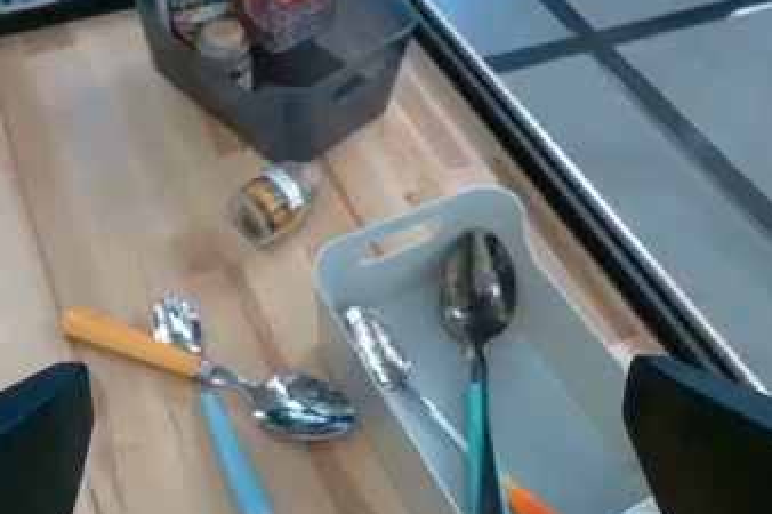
One statement says the blue handle located at [243, 480] is right of the image centre; another says it is left. Which should be rejected, the second or the first?
a: the first
b: the second
a
If a tool sweeps the yellow handle located at [90, 327] leftward in the camera image, does the yellow handle located at [90, 327] get closer to the blue handle located at [243, 480]?
a: no
b: yes
a
